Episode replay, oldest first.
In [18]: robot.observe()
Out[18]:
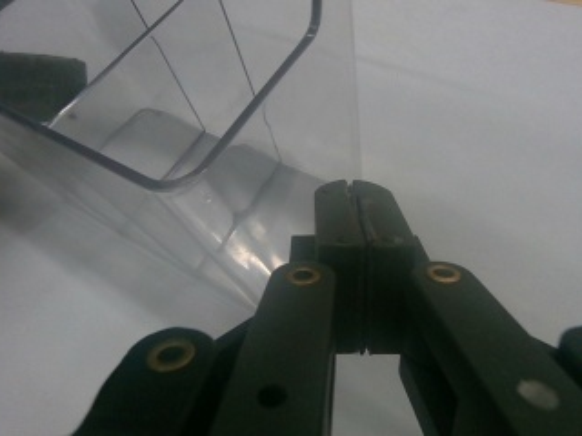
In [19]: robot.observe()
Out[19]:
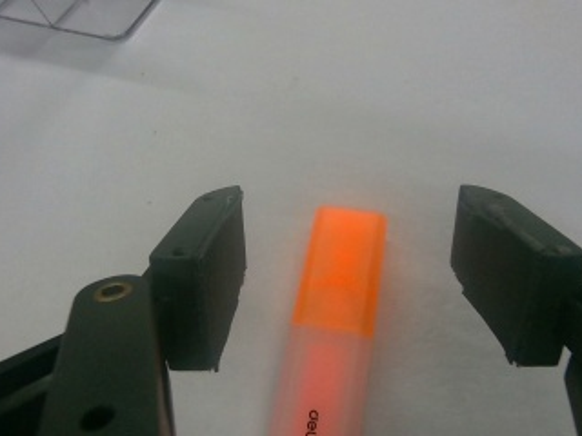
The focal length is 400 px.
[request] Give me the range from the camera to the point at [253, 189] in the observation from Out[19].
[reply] 157 millimetres.
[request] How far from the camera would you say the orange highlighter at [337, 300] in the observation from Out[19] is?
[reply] 116 millimetres.
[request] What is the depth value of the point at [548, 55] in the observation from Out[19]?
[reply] 173 millimetres.
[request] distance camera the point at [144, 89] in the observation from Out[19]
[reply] 190 millimetres.
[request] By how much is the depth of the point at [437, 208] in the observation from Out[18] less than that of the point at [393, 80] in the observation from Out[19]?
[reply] 28 millimetres.
